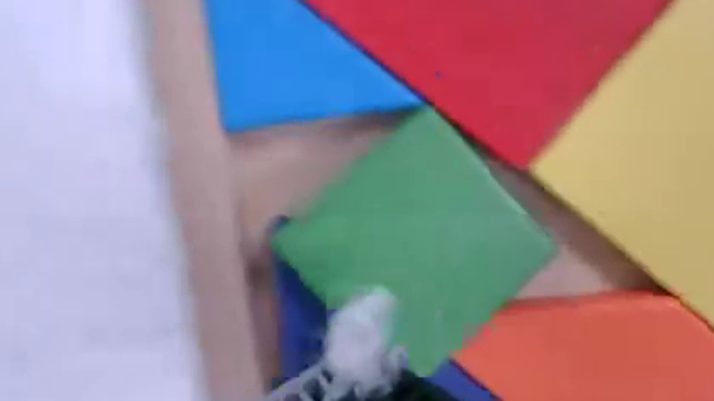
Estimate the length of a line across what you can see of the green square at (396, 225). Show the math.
Actual size ≈ 3.7 cm
Edges: (347, 172), (487, 321)
Apparent size = √((487 − 347)² + (321 − 172)²) = 204 px
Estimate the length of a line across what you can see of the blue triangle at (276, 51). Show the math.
Actual size ≈ 2.5 cm
Edges: (222, 119), (311, 10)
Apparent size = √((311 − 222)² + (119 − 10)²) = 141 px
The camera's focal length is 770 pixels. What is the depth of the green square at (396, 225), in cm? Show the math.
Distance from the camera = focal length × actual size / apparent size = 770 × 3.7 / 204 = 14.0 cm
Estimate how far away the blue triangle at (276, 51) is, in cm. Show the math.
Distance from the camera = focal length × actual size / apparent size = 770 × 2.5 / 141 = 13.7 cm
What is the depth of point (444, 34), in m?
0.131
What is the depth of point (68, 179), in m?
0.145
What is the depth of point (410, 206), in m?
0.137
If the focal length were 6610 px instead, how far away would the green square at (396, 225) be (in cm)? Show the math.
Distance from the camera = focal length × actual size / apparent size = 6610 × 3.7 / 204 = 119.9 cm
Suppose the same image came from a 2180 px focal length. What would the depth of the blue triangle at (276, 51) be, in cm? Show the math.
Distance from the camera = focal length × actual size / apparent size = 2180 × 2.5 / 141 = 38.7 cm
